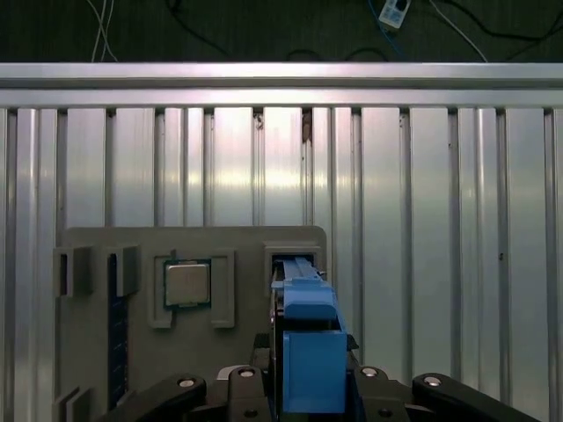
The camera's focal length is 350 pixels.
The surface at 254,14: less than 0.8 meters from camera? Return a boolean.
Answer:
false
How far back from the lens is the surface at 177,139?
Answer:
Estimated at 0.283 meters.
What's the length of the vector from the surface at 177,139 to the surface at 517,96?
Answer:
Roughly 0.282 meters.
Find the distance between the surface at 517,96 and the camera.
Answer:
That's 0.284 meters.
The surface at 549,47 further away than the surface at 159,367? Return a boolean.
Answer:
true
How long would a straight line from the surface at 56,368 to the surface at 549,47 be?
Answer:
Best guess: 1.539 meters.
